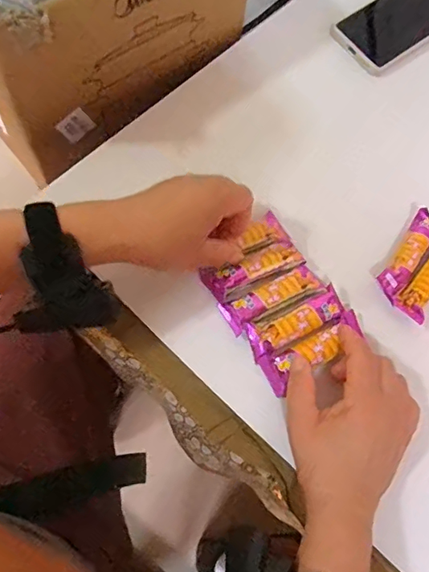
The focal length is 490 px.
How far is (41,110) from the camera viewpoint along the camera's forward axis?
426 millimetres

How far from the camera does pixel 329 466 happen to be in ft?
1.09

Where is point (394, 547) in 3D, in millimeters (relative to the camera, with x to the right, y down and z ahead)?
(138, 200, 373)

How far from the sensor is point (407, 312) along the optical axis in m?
0.42

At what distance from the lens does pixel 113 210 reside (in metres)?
0.34

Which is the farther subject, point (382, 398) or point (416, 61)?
point (416, 61)

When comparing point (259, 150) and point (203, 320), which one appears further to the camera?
point (259, 150)

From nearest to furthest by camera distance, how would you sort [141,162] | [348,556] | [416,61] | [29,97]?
[348,556] < [29,97] < [141,162] < [416,61]

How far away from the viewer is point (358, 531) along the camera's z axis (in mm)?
322

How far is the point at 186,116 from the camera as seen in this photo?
476 millimetres

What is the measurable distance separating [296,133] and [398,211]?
0.13m

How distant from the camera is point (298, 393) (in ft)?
1.18

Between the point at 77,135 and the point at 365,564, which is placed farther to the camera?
the point at 77,135

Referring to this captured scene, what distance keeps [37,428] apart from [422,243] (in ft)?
1.25

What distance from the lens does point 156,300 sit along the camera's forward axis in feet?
1.33

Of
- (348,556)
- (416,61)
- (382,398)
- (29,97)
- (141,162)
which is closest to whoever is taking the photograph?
(348,556)

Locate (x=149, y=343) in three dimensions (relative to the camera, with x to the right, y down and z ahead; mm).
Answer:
(-54, 47, 408)

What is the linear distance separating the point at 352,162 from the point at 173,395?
28.3 centimetres

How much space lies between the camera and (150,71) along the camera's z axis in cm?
47.8

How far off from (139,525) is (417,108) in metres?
0.74

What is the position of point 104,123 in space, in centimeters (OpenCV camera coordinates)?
(-10.9, -16.2, 49.4)

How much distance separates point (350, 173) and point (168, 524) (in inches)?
25.28

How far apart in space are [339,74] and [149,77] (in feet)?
0.64
